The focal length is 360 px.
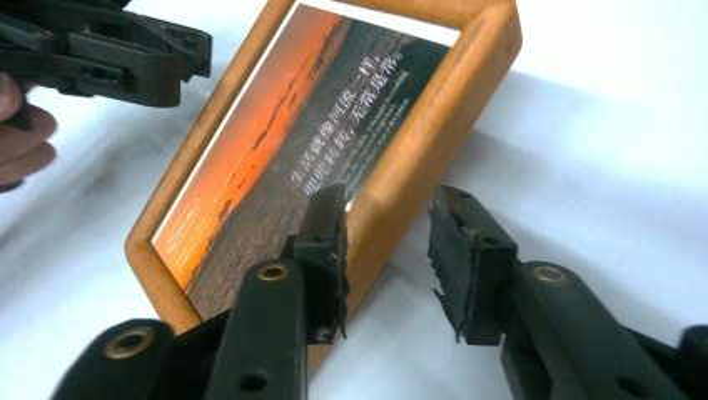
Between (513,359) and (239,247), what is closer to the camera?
(513,359)

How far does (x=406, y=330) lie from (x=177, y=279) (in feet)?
0.335

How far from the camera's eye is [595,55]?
6.34 inches

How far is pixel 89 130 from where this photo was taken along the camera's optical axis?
30.6 cm

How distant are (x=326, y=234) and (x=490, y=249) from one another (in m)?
0.032

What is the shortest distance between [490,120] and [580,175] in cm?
4.5

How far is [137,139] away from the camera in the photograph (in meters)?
0.270

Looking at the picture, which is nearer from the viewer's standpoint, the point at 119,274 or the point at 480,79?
the point at 480,79

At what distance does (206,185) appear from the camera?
169 mm

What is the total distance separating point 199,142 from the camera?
176mm

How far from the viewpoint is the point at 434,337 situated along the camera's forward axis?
130 millimetres

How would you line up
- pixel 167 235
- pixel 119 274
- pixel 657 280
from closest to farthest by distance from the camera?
pixel 657 280 → pixel 167 235 → pixel 119 274

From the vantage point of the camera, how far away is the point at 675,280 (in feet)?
0.369

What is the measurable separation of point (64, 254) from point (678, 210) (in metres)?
0.322

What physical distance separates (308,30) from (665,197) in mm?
152

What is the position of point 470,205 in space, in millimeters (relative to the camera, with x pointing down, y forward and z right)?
(2, 88, 28)

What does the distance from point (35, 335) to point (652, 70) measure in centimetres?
33.8

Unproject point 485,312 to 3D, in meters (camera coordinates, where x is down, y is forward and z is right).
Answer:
(0.024, 0.076, 0.028)

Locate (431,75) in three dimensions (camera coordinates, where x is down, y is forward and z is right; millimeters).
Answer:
(-41, 121, 26)

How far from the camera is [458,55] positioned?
11.3 cm

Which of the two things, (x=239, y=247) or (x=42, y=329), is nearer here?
(x=239, y=247)

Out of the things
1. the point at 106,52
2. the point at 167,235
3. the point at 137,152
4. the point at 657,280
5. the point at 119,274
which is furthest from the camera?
the point at 137,152

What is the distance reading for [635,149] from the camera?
5.34 inches
